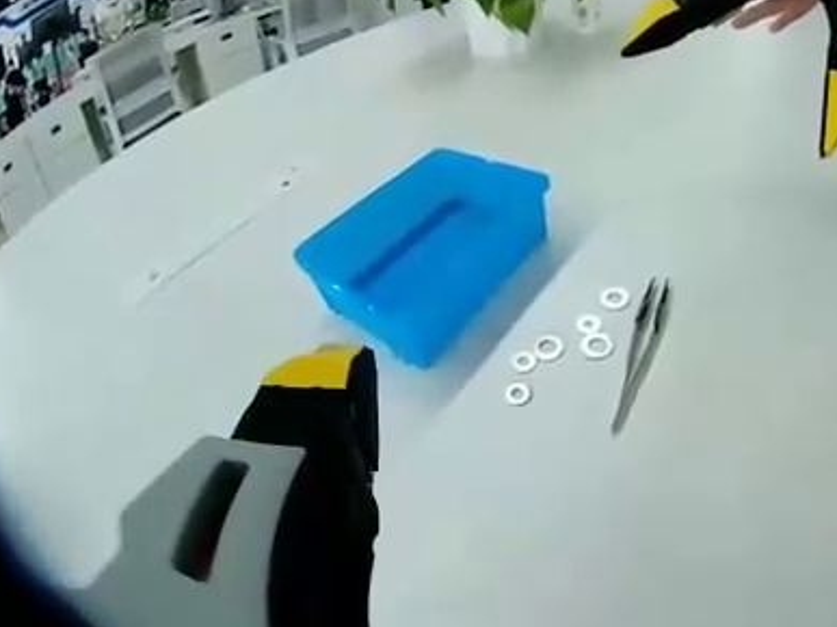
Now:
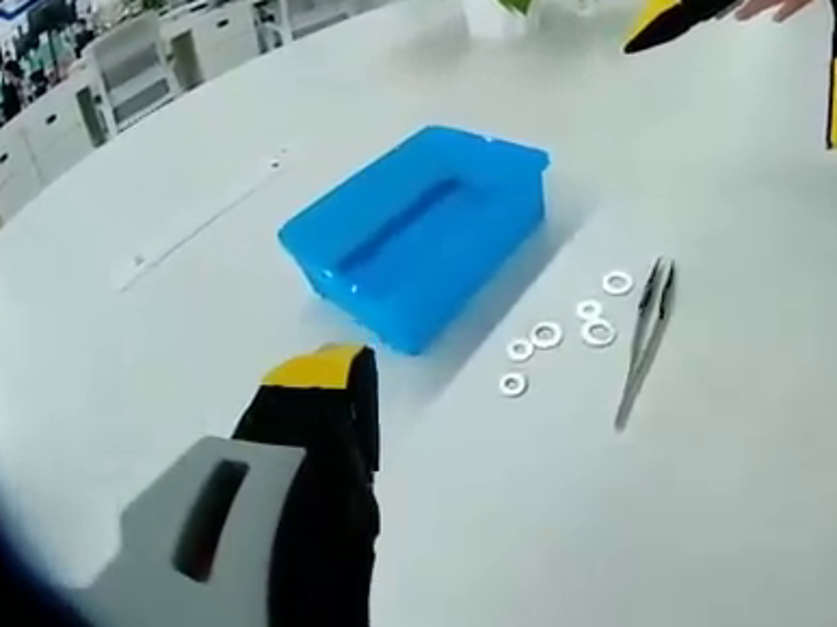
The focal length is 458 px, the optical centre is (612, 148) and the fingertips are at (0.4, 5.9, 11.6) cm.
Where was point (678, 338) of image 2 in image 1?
[672, 350]
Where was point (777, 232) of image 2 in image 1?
[770, 248]
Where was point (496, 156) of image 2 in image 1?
[499, 178]
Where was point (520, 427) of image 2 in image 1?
[523, 435]
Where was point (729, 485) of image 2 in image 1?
[720, 487]
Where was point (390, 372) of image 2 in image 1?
[401, 382]
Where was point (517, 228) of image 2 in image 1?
[520, 247]
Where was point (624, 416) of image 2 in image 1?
[620, 423]
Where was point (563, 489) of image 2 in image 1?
[564, 491]
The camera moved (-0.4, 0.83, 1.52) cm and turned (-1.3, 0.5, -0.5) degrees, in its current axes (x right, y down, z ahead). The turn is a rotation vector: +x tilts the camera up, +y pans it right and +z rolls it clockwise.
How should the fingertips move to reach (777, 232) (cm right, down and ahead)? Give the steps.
Same point in image 1: (770, 248)
Lens distortion: small
With the camera's turn undone = (770, 248) rotated by (1.3, -0.5, 0.5) degrees = (764, 238)
Disparity in x = 764 − 777 = -13 px
Pixels from centre = 764 − 612 = 152 px
Depth = (focal length × move right − pixels from centre × move ahead) ÷ disparity = (458 × (-0.4) − 152 × 1.52) ÷ (-13) = (-183.2 − 231.04) ÷ (-13) = -414.24 ÷ (-13) = 31.9 cm
Right of the camera ≈ 12.1 cm
Down from the camera ≈ 6.2 cm
From the fingertips = (right, down, depth) − fingertips = (12.1, 6.2, 31.9) − (0.4, 5.9, 11.6) = (11.7, 0.3, 20.3) cm
Is that point where the fingertips would close? no
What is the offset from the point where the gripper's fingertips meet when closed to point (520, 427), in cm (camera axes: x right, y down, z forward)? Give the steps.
Same point in image 1: (523, 435)
Lens distortion: too large to triangulate
Depth ≈ 19.3 cm
Right of the camera ≈ -4.6 cm
Down from the camera ≈ 13.8 cm
From the fingertips = (right, down, depth) − fingertips = (-4.6, 13.8, 19.3) − (0.4, 5.9, 11.6) = (-5.0, 7.9, 7.7) cm
Is that point where the fingertips would close? no
